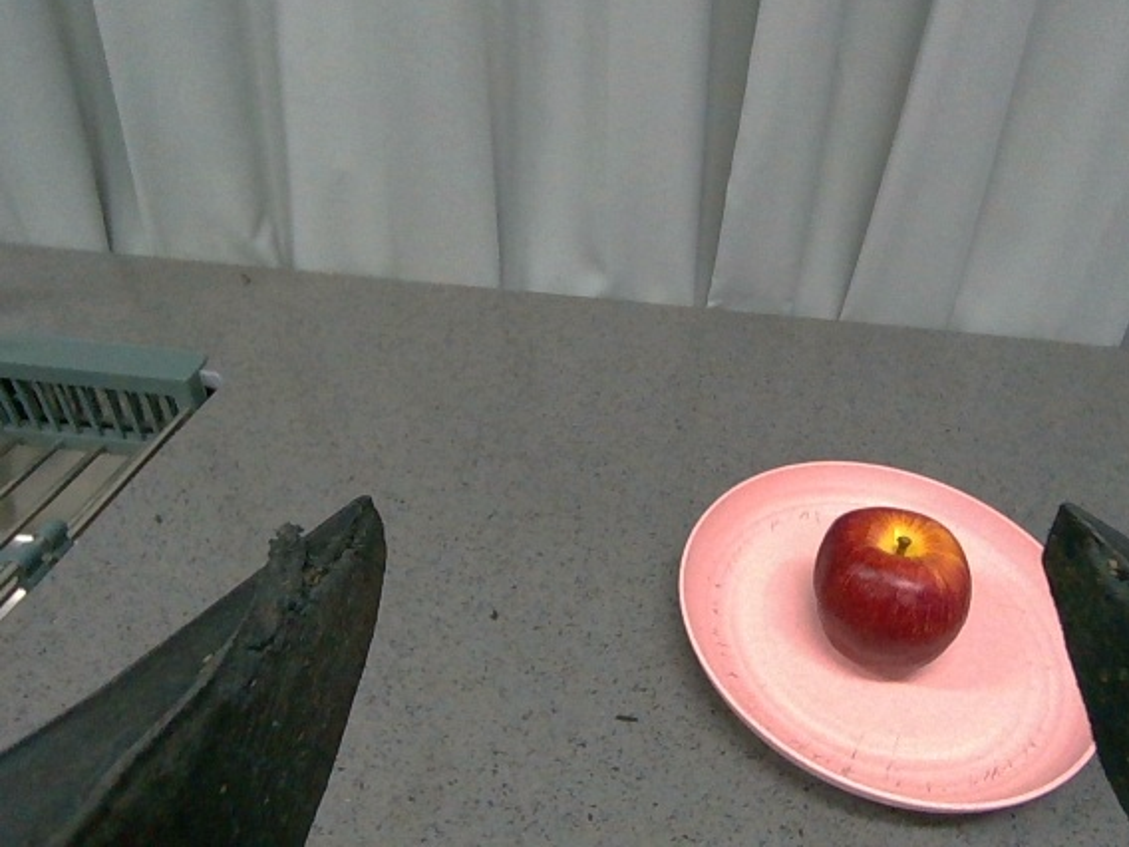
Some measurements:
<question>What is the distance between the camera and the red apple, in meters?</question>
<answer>0.383</answer>
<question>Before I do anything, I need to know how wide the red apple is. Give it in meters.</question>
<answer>0.075</answer>
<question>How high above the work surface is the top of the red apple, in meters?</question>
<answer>0.080</answer>
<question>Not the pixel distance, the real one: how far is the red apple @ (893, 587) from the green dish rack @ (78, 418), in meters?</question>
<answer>0.658</answer>
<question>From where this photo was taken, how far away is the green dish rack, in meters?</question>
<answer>0.661</answer>
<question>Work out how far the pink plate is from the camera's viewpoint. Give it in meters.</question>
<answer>0.400</answer>
